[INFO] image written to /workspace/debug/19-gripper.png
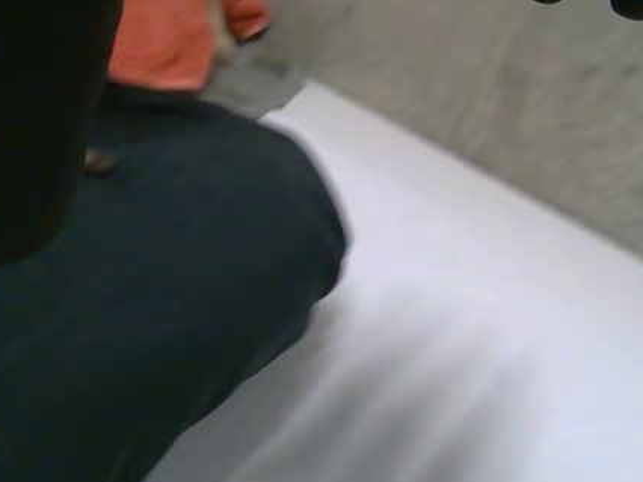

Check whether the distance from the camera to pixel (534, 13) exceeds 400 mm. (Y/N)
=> Y
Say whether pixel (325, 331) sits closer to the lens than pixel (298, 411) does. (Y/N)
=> N
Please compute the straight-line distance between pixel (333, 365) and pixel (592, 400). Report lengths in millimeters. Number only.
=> 160
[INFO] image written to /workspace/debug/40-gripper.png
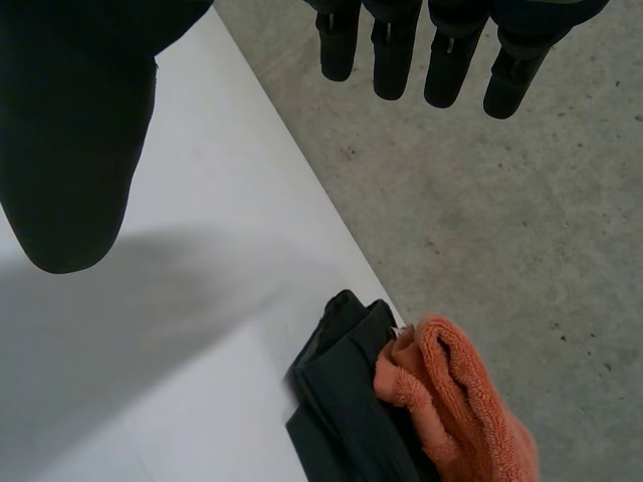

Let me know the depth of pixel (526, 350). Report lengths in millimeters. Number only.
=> 636
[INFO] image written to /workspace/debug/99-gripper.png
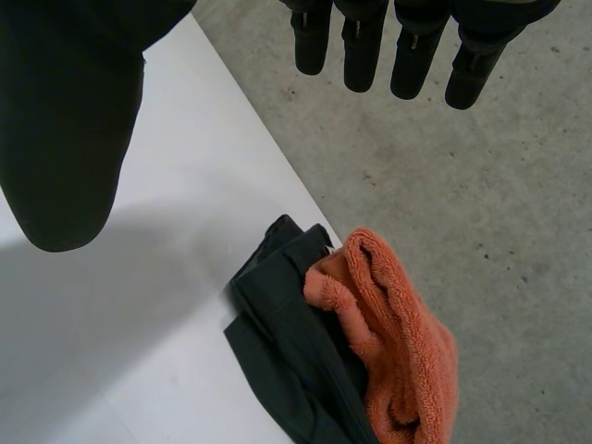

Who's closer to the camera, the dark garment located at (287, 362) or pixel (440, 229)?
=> dark garment located at (287, 362)
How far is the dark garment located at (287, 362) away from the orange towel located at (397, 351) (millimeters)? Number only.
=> 85
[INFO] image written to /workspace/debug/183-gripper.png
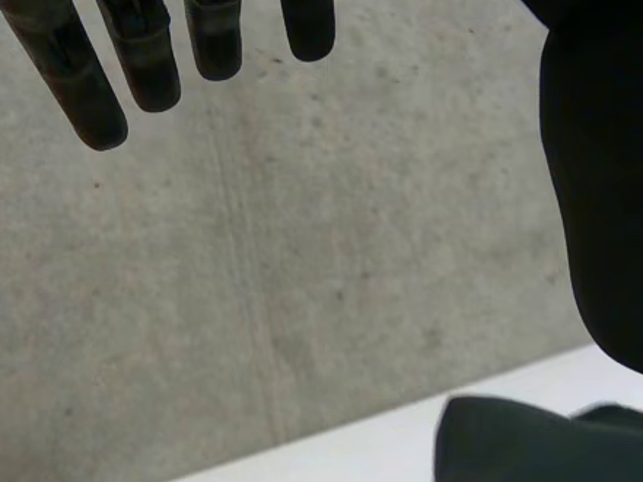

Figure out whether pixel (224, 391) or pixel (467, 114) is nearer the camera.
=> pixel (224, 391)
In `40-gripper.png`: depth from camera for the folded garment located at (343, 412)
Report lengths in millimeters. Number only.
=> 270
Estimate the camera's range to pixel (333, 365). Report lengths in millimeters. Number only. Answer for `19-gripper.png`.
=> 297
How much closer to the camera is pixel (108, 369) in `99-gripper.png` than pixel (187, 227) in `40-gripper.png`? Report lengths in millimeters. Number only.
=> 109
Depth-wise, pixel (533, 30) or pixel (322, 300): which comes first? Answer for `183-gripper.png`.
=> pixel (322, 300)
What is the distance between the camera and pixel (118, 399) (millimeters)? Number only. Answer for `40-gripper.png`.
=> 182
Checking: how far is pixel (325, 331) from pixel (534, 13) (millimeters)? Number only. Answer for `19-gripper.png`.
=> 466
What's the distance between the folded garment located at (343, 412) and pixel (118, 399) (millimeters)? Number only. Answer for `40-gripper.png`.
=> 147
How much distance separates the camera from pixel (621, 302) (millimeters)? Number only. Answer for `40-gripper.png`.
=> 586
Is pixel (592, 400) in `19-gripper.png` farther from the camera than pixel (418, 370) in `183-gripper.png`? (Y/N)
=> N
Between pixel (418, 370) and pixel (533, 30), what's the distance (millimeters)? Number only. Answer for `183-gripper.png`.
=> 479
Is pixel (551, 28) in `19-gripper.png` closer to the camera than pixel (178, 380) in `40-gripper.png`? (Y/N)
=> N
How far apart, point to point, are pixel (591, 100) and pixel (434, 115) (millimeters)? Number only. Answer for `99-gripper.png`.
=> 224
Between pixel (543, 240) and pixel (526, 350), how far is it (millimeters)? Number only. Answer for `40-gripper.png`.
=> 180
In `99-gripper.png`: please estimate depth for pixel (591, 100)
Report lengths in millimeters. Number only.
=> 546
